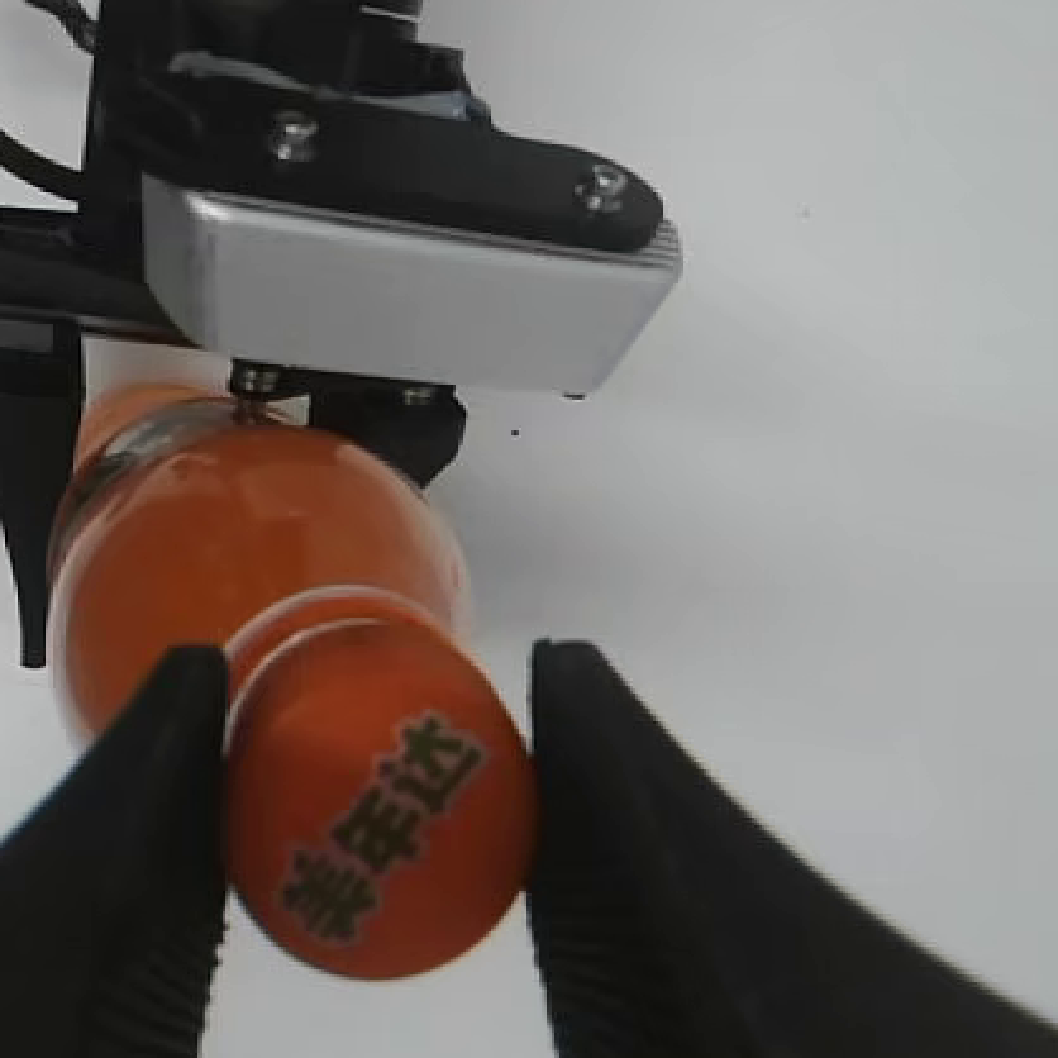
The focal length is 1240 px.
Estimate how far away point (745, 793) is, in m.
0.400
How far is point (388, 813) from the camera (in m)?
0.105
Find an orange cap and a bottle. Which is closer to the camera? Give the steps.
Orange cap: pixel (380, 780), depth ≈ 10.5 cm
Bottle: pixel (234, 527), depth ≈ 15.9 cm
Compare the depths: 10.5 < 15.9
Closer: orange cap
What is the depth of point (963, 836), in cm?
42.3
